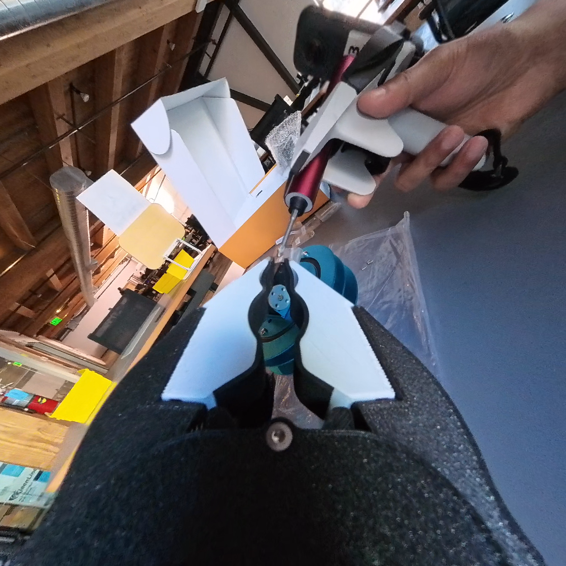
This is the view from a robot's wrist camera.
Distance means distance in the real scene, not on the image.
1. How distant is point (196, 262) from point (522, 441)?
A straight line from point (522, 441) to point (196, 262) would be 1.379 m long.
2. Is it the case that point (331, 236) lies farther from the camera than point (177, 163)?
No.
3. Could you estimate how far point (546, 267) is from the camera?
The z-distance from the camera to point (546, 267) is 0.147 m.
